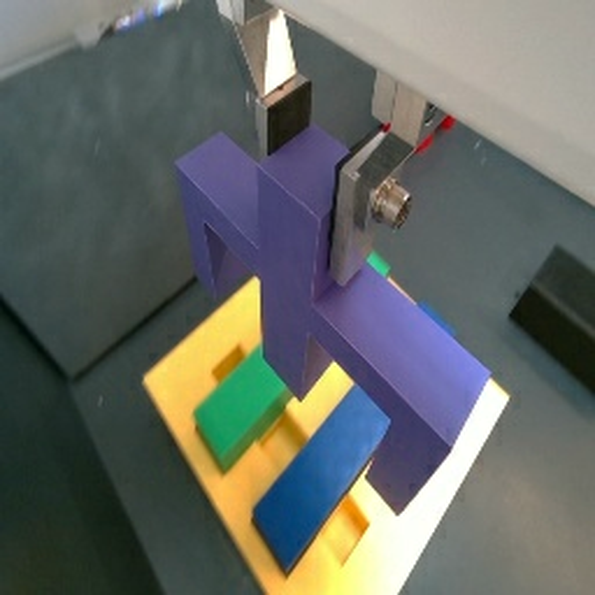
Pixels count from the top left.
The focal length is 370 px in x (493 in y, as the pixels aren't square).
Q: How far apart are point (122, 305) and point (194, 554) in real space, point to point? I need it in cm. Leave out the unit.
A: 20.3
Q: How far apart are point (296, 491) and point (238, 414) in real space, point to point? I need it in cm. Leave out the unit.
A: 6.1
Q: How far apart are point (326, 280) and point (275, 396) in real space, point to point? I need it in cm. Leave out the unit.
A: 15.6
